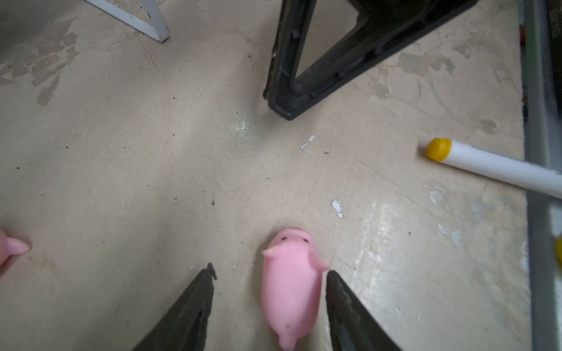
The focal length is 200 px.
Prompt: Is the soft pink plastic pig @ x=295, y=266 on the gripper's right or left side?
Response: right

